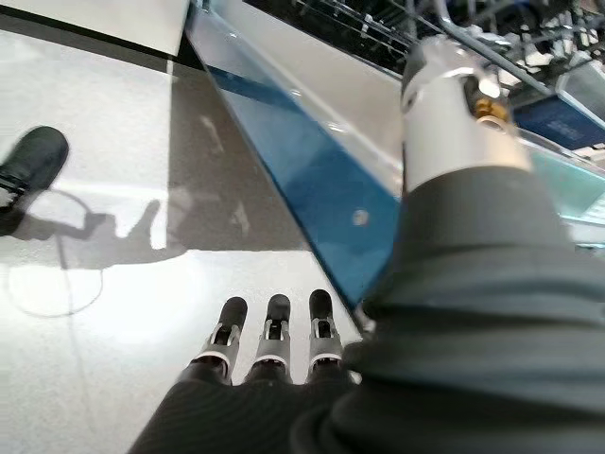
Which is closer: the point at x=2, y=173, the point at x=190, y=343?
point at x=2, y=173
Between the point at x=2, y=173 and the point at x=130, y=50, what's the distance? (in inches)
10.5
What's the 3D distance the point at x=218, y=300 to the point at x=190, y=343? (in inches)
3.4
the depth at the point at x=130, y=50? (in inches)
18.6
